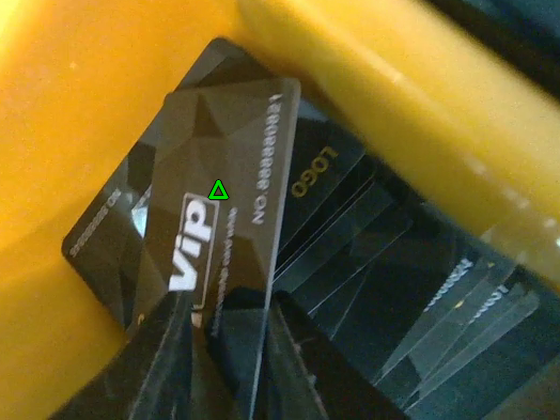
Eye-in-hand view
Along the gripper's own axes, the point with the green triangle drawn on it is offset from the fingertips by 0.2 cm to the left, 2.9 cm up and 0.7 cm forward.
